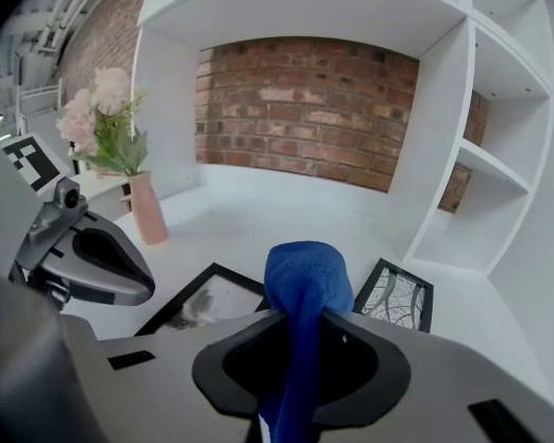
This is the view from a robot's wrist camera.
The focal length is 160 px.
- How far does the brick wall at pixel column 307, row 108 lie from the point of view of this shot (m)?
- 0.462 meters.
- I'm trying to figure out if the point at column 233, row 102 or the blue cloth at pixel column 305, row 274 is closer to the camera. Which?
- The blue cloth at pixel column 305, row 274.
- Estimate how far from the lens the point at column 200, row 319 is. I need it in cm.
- 16.1 centimeters.
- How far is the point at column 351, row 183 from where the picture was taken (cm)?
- 52.0 centimeters.
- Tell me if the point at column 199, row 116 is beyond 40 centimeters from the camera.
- Yes.
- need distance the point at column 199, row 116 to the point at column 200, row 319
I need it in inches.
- 28.5 inches.
